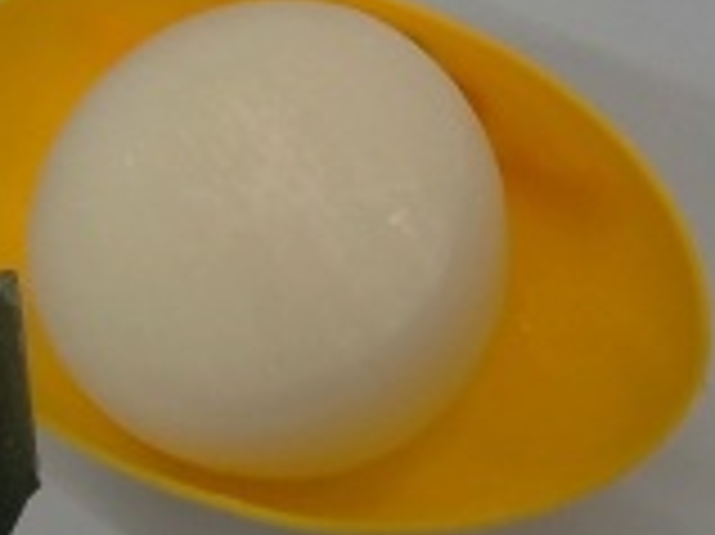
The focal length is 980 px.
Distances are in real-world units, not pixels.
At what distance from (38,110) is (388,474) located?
8.4cm

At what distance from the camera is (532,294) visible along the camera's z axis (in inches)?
5.99

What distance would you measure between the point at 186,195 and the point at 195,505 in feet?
0.239

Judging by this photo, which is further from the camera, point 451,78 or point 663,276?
point 451,78

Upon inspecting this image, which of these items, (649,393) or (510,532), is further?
(510,532)

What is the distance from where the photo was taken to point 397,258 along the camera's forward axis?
122 millimetres

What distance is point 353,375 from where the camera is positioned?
0.120 m

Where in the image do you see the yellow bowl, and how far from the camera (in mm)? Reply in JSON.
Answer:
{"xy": [600, 343], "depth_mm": 139}

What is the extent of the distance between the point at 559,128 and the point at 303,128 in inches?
1.55

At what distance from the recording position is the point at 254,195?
0.411 feet

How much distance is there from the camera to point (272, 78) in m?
0.132

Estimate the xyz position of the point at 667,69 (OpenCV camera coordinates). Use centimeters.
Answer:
(5.9, -3.7, 18.6)

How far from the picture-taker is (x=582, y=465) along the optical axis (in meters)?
0.127

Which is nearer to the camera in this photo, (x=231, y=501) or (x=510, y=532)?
(x=231, y=501)

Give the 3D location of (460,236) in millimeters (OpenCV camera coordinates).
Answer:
(13, -4, 126)

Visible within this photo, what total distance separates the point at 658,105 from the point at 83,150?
10.8 cm

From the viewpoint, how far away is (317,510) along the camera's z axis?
0.438ft

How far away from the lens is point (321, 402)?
12.1 centimetres
